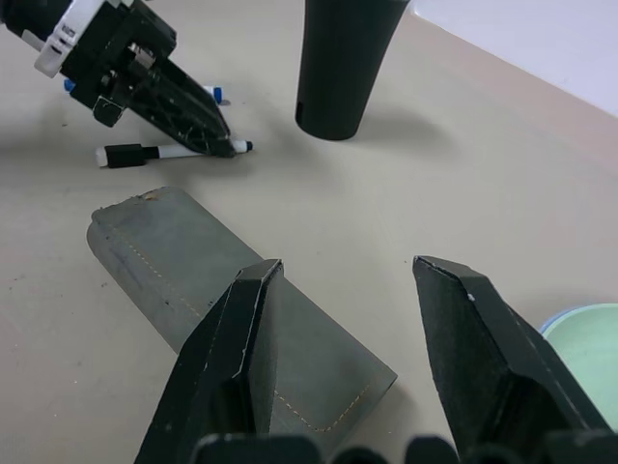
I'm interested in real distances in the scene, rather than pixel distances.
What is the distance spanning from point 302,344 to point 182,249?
77mm

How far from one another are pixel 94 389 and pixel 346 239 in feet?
0.518

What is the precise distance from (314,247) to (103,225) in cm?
11.8

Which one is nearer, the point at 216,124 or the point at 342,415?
the point at 342,415

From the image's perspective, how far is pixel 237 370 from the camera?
0.207 ft

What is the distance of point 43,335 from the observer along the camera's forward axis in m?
0.178

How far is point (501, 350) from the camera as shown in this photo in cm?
6.4

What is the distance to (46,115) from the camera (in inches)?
11.12

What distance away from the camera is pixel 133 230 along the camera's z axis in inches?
7.56

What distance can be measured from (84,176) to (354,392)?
218mm

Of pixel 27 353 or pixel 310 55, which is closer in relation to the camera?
pixel 27 353

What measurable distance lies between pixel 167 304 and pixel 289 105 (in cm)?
23.7

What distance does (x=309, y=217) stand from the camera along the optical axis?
0.253 m

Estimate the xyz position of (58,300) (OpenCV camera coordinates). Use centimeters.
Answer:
(-12.6, 3.5, 19.2)

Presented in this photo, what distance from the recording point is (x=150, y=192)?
21.4 cm

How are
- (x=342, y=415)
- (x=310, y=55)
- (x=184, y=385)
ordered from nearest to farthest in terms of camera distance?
(x=184, y=385), (x=342, y=415), (x=310, y=55)

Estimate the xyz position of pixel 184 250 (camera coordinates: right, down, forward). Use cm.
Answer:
(-6.0, 0.9, 19.1)

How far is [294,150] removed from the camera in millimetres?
302

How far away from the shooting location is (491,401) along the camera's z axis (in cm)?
6.5

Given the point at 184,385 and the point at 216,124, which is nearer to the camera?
the point at 184,385

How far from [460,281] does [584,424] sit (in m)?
0.030

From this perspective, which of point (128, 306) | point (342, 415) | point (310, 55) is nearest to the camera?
point (342, 415)

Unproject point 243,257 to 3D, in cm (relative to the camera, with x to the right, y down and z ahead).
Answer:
(-3.1, 1.3, 19.6)
